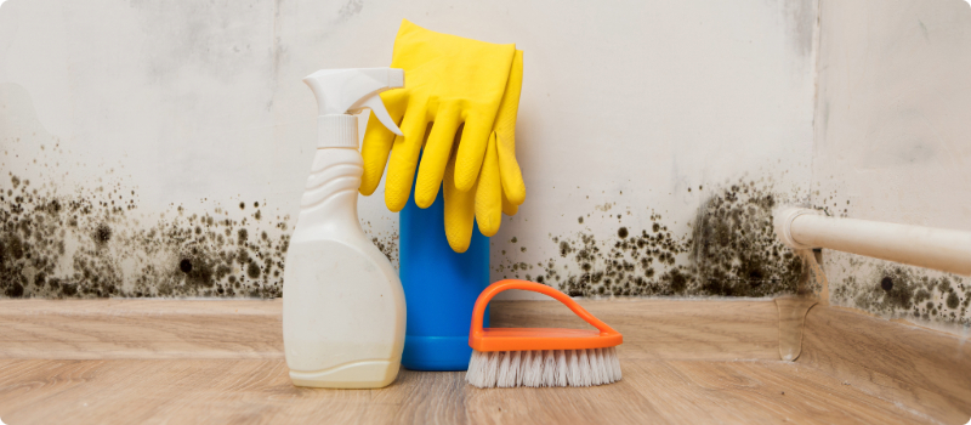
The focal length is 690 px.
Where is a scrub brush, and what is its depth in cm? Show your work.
Location: (540, 349)
Opposite edges: (469, 341), (615, 355)
Size in the image = √((615 − 469)² + (355 − 341)²) = 147 px
Real size ≈ 13.2 cm
Depth = focal length × real size ÷ size in the image = 690 × 13.2 ÷ 147 = 62.0 cm
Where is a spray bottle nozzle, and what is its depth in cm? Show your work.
Location: (355, 91)
Opposite edges: (304, 81), (402, 86)
Size in the image = √((402 − 304)² + (86 − 81)²) = 98 px
Real size ≈ 8.7 cm
Depth = focal length × real size ÷ size in the image = 690 × 8.7 ÷ 98 = 61.3 cm
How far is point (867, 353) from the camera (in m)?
0.623
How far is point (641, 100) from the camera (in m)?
0.756
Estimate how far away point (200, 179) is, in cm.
74.1
